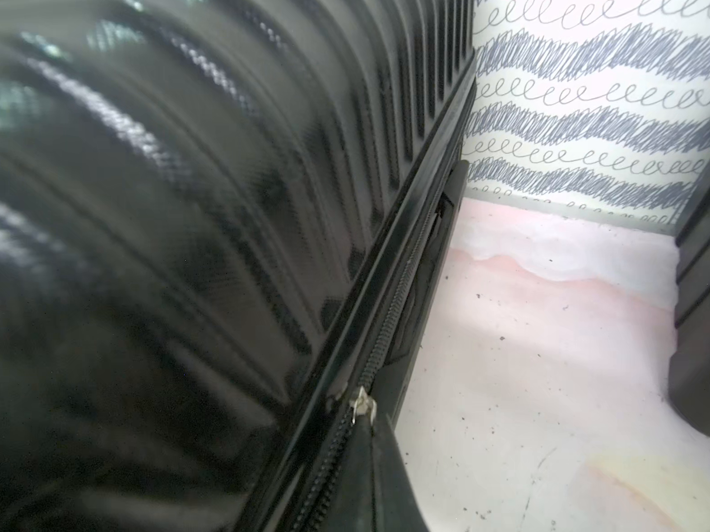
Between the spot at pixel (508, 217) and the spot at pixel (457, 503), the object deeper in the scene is the spot at pixel (508, 217).
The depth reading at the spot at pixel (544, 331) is 22 cm.
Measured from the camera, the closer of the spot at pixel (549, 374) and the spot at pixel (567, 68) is the spot at pixel (549, 374).
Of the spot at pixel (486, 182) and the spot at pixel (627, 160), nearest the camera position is the spot at pixel (627, 160).
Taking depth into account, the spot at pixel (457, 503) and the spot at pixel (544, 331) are 13 cm apart.
